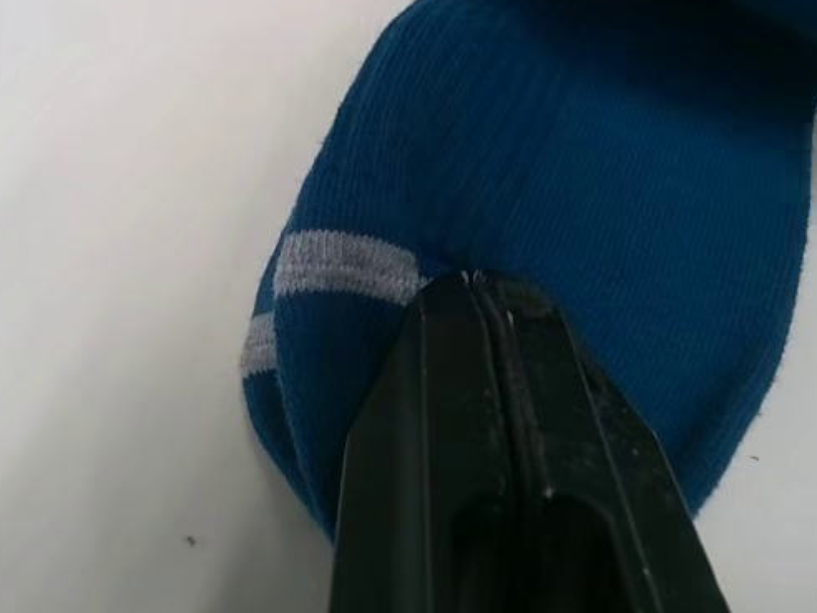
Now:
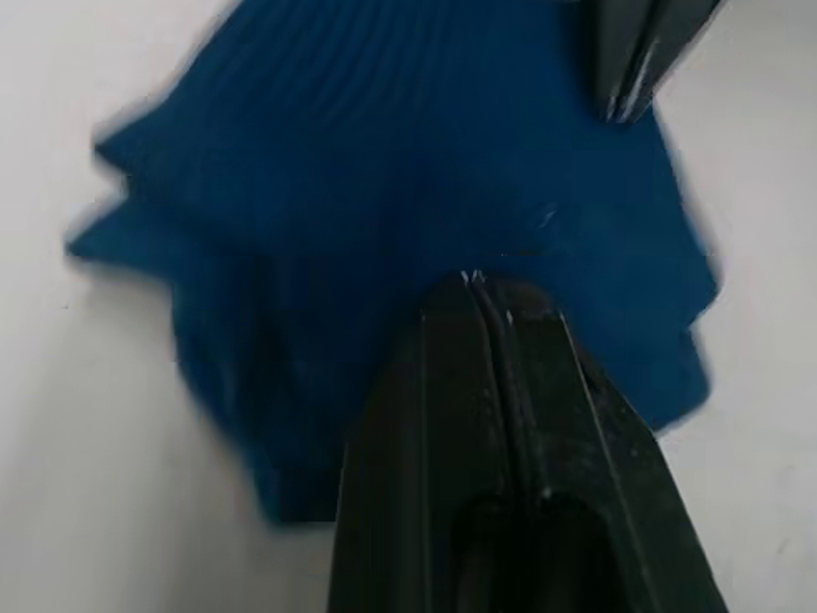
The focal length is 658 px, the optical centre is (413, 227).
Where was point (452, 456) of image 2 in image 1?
on the gripper
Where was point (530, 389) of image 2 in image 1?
on the gripper
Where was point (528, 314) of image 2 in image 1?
on the gripper
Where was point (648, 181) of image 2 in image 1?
moved
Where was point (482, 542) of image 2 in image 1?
on the gripper
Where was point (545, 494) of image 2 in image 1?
on the gripper
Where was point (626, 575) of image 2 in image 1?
on the gripper
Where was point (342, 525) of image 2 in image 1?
on the gripper
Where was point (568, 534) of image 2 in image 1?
on the gripper
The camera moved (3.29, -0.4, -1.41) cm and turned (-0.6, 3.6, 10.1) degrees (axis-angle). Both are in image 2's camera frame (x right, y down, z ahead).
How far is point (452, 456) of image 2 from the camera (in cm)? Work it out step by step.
Same point in image 1: it moves with the camera, so can't triangulate
Depth ~ 5.9 cm
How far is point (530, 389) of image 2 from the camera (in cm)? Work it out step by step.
Same point in image 1: it moves with the camera, so can't triangulate
Depth ~ 6.5 cm
